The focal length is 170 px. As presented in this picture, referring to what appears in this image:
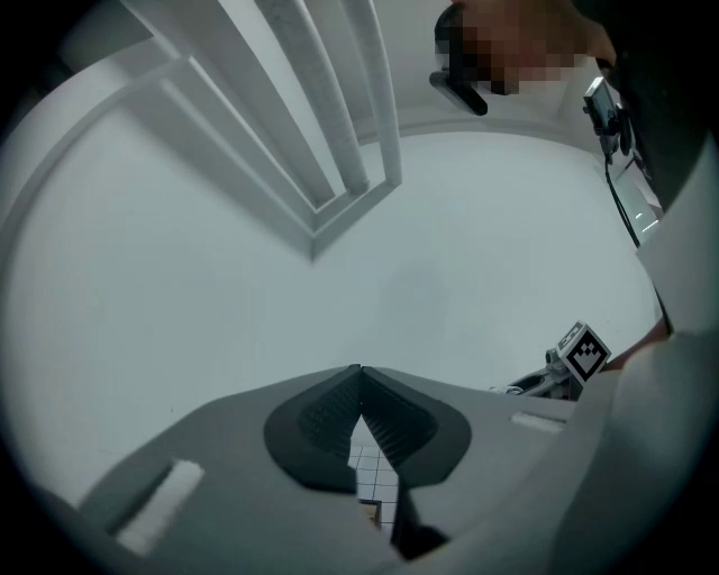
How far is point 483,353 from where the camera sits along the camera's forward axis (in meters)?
0.568

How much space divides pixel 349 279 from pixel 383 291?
0.180 m

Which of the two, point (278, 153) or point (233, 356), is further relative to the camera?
point (278, 153)

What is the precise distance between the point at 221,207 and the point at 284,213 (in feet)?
1.130

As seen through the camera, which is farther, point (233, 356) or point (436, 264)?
point (436, 264)

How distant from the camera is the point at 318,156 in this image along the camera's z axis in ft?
2.508

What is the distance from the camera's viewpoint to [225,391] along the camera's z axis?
13.38 inches

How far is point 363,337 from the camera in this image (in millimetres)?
728

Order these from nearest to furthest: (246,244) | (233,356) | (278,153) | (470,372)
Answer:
1. (233,356)
2. (246,244)
3. (470,372)
4. (278,153)

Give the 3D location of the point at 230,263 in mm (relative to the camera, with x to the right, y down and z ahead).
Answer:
(-386, -65, 436)

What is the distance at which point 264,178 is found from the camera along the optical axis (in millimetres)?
590

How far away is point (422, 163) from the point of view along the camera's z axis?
3.026ft

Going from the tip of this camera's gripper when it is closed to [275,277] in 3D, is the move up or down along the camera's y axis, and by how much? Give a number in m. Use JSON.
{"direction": "up", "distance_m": 0.082}

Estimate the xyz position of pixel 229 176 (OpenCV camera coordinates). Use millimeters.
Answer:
(-429, -359, 422)

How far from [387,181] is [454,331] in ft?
2.953

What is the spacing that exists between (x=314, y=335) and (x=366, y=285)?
353mm

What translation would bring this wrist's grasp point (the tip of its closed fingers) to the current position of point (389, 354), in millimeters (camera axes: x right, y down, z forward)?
(116, 238, 566)

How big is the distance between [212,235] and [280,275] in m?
0.310

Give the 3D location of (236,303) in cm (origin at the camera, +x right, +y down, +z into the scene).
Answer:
(-36.8, 5.6, 44.0)

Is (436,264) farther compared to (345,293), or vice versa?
(345,293)

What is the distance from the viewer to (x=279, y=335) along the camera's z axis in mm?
600

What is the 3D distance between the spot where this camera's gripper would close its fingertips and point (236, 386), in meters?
0.507

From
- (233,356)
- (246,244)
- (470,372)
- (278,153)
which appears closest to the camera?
(233,356)

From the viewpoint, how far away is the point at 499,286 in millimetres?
617

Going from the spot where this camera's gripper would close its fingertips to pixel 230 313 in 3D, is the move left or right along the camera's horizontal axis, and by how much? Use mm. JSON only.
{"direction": "left", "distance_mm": 378}

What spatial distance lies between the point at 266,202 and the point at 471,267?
3.022 feet

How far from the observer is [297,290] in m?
0.764
